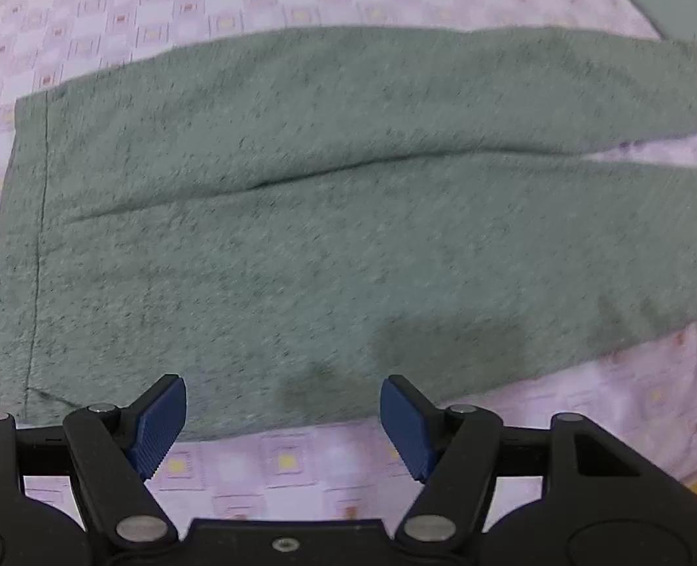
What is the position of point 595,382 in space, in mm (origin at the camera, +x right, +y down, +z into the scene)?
(192, 75, 340)

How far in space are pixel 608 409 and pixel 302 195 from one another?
0.287 m

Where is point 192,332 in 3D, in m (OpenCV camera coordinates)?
(-0.105, 0.033, 0.319)

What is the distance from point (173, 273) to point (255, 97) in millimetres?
163

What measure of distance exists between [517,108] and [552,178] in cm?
7.4

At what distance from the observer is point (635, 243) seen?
1.233 ft

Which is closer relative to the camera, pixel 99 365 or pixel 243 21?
pixel 99 365

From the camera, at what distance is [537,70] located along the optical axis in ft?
1.413

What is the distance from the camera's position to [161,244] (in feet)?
1.107

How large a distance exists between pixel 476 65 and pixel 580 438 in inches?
15.97

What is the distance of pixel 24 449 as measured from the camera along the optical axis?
0.271 feet

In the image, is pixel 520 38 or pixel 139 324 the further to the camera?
pixel 520 38

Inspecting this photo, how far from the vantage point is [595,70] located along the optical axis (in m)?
0.435

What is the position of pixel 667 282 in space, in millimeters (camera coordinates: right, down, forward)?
(282, -1, 366)

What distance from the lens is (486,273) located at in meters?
0.357

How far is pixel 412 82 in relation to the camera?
15.82 inches

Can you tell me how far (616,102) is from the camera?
16.72 inches

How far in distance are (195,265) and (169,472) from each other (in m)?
0.144

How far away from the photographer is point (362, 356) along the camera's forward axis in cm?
33.0

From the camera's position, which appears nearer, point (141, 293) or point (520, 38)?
point (141, 293)

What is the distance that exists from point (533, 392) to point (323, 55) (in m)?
0.328
